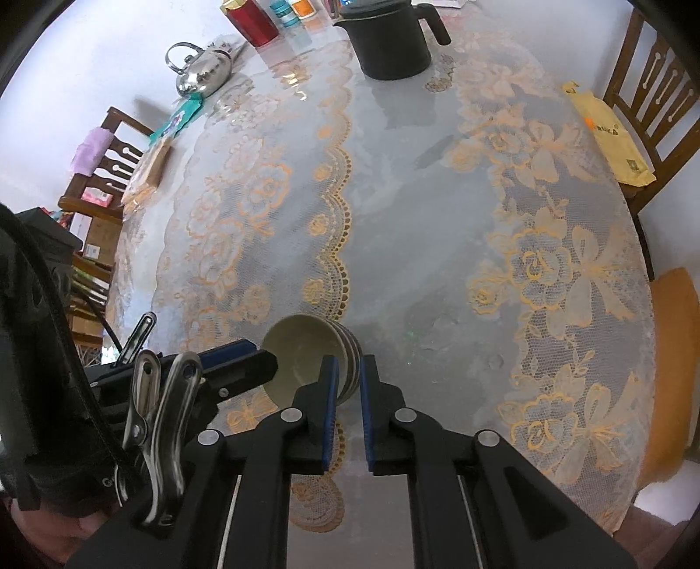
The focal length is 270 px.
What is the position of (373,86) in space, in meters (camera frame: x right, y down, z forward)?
(0.027, -0.251, 0.254)

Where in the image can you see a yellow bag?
(608, 135)

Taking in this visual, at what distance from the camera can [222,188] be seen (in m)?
0.300

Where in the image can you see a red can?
(253,20)

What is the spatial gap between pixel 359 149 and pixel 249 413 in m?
0.270

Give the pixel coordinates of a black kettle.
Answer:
(390, 40)

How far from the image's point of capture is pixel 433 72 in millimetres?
230

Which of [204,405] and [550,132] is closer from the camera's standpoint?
[204,405]

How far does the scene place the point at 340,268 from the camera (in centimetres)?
21.4

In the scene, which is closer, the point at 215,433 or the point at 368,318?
the point at 215,433

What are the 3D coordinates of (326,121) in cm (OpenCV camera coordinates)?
(-2.8, -19.9, 26.3)

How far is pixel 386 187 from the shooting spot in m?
0.216

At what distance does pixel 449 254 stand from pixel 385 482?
17.6 cm

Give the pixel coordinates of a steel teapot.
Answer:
(201, 73)

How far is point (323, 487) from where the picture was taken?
0.585 ft

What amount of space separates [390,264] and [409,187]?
69 millimetres

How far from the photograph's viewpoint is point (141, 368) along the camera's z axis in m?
0.076

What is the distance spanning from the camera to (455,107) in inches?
8.28

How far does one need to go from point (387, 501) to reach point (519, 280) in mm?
190

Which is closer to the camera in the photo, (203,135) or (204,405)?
(204,405)

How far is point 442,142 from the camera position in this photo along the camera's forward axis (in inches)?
8.14
